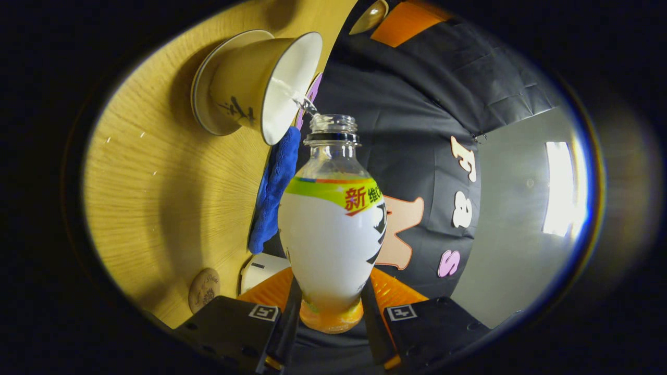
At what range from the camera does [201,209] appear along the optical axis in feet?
0.425

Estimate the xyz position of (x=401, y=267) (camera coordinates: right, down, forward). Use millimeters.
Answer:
(287, 368, 606)

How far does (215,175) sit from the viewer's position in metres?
0.140

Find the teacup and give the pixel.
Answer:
[255,86]

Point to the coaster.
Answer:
(204, 289)

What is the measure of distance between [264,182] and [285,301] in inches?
11.61

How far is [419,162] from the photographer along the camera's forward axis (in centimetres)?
74.4

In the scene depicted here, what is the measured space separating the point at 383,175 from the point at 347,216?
0.635 meters

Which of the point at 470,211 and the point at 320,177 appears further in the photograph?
the point at 470,211

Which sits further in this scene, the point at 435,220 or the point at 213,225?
the point at 435,220

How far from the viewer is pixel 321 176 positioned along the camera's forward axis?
8.2 centimetres

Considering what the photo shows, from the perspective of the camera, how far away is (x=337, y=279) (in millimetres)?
83

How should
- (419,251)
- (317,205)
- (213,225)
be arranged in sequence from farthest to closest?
(419,251) → (213,225) → (317,205)

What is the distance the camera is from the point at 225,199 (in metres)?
0.182

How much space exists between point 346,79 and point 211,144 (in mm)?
888

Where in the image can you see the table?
[156,198]

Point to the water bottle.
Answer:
[333, 229]

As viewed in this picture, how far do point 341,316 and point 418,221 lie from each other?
0.688 metres

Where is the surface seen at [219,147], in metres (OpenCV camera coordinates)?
(-0.111, -0.049, 0.129)

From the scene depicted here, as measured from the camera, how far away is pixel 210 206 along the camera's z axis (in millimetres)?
147

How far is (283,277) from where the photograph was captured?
106 millimetres
